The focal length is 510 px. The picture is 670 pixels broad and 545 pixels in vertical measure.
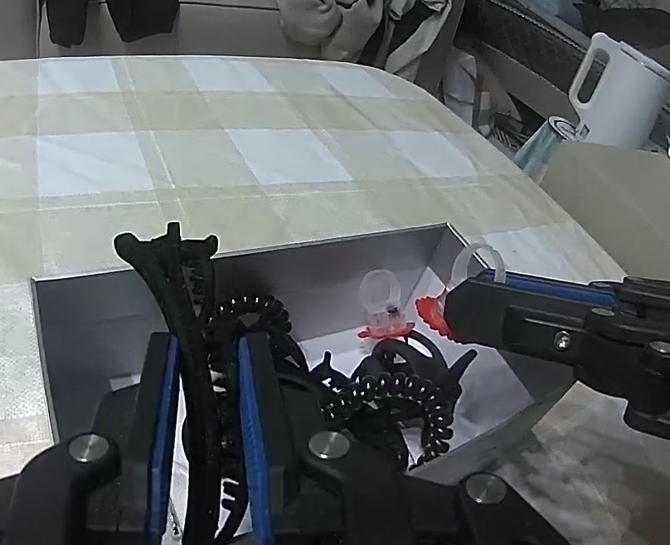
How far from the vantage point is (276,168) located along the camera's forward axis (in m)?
0.352

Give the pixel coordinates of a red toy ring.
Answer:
(433, 318)

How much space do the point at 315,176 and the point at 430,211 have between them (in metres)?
0.089

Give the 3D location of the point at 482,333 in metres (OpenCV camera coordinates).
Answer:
(0.045, 0.019, 0.150)

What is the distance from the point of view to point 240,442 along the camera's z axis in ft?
0.370

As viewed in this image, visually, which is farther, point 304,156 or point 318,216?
point 304,156

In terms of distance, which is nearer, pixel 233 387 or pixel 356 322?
pixel 233 387

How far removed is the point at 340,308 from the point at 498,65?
197.4cm

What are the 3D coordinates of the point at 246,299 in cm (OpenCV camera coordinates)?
(-3.3, 1.0, 19.2)

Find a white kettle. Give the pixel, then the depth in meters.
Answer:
(622, 90), 0.812 meters

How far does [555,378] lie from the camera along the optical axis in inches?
7.52

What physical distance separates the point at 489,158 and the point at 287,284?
349mm

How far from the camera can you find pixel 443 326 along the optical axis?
0.168m

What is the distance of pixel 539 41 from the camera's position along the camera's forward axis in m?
1.728

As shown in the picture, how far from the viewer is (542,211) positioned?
0.431 metres

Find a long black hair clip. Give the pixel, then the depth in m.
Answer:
[178,289], 0.133 m

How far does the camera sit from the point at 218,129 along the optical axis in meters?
0.371

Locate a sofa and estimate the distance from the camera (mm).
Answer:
[207,7], 969 mm

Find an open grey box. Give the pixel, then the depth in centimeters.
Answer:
(75, 322), 15.8 centimeters

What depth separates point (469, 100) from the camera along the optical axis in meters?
1.607

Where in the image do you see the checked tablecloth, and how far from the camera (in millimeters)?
(124, 156), 312 millimeters

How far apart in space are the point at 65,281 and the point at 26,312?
79mm

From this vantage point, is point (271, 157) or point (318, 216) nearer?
point (318, 216)
